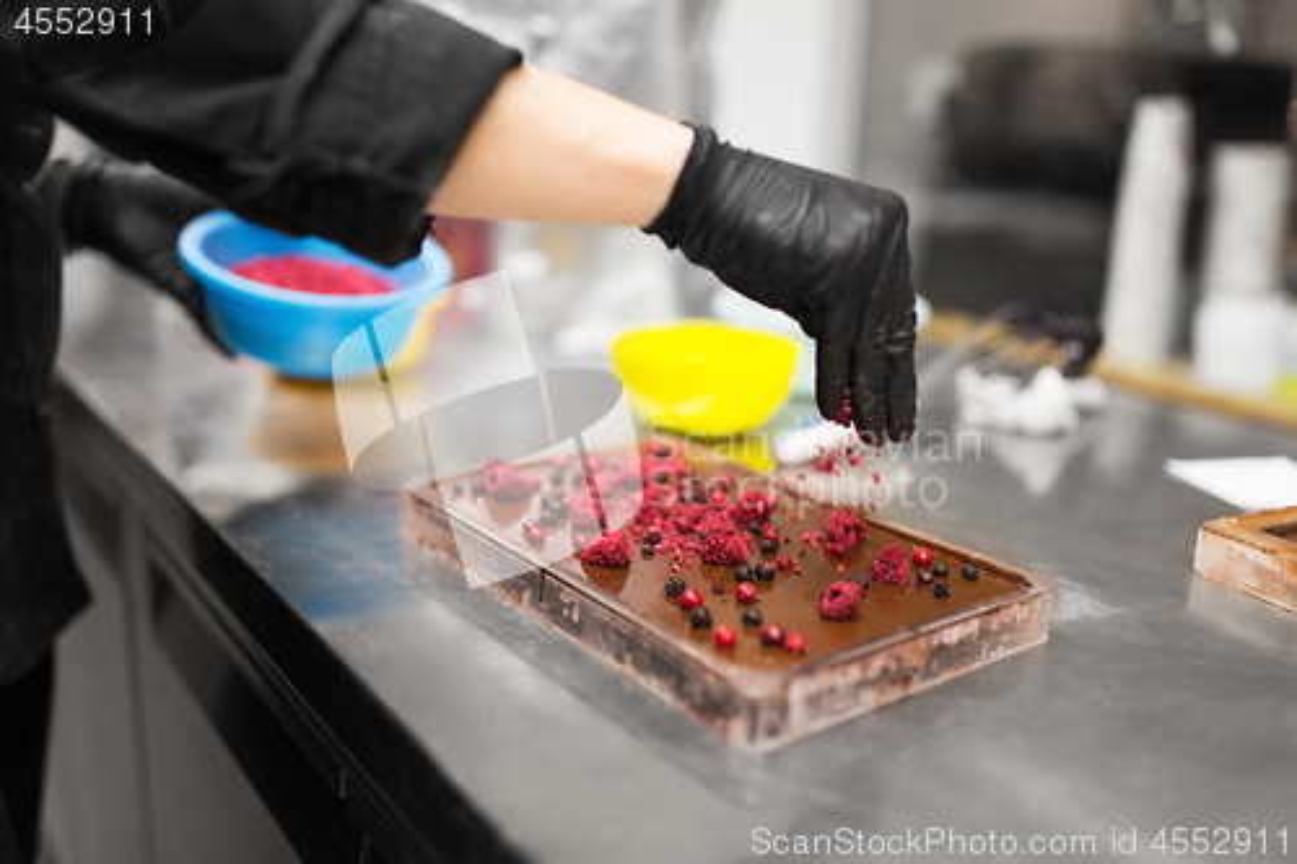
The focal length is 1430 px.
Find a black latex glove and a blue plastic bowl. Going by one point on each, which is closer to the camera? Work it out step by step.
Black latex glove: at (810, 271), depth ~ 81.5 cm
Blue plastic bowl: at (299, 312), depth ~ 110.3 cm
Depths: 81.5 < 110.3
Closer: black latex glove
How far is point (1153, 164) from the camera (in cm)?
139.0
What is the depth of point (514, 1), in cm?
147.0
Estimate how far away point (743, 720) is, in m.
0.714
